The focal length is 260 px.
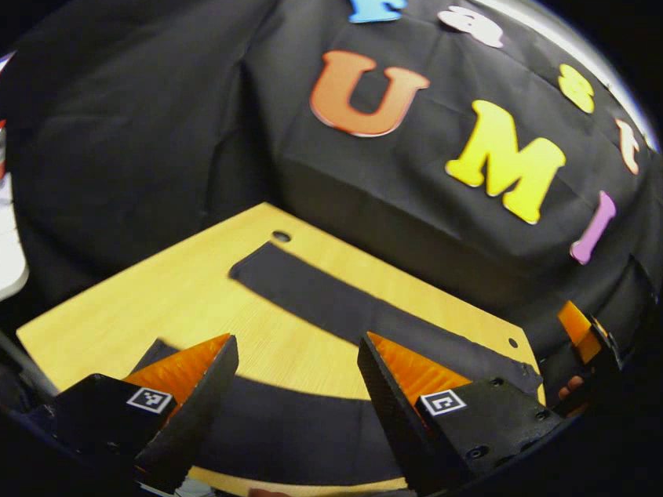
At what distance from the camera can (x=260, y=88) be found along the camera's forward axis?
1.892 ft

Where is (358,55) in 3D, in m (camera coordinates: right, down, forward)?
(0.095, -0.604, 0.496)

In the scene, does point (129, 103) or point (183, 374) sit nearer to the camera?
point (183, 374)

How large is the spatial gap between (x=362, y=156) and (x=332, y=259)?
327 millimetres

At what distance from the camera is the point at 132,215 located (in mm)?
589

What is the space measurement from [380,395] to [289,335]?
0.200 meters

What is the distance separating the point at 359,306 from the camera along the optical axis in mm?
399

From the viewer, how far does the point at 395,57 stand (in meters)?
0.480

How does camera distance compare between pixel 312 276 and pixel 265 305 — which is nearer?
pixel 265 305

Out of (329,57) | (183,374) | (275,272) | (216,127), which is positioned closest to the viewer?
(183,374)

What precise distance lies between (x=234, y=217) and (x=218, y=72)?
0.537 m

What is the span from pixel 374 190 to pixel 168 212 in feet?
2.123

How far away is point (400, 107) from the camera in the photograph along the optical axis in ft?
1.782

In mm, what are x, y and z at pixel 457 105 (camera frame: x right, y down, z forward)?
(347, -423, 505)

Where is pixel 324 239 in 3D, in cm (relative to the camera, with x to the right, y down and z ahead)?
(-1.6, -2.4, 58.5)

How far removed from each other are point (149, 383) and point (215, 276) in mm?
257

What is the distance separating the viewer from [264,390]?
0.654 ft

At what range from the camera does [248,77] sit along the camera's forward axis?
56.5cm

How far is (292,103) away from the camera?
1.934 ft

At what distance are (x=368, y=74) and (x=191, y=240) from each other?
63.5cm

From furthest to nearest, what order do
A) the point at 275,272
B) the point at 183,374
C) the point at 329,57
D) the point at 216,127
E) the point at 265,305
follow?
the point at 216,127 → the point at 329,57 → the point at 275,272 → the point at 265,305 → the point at 183,374

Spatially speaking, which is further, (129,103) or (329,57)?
(329,57)

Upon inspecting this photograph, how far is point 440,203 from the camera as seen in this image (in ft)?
2.032
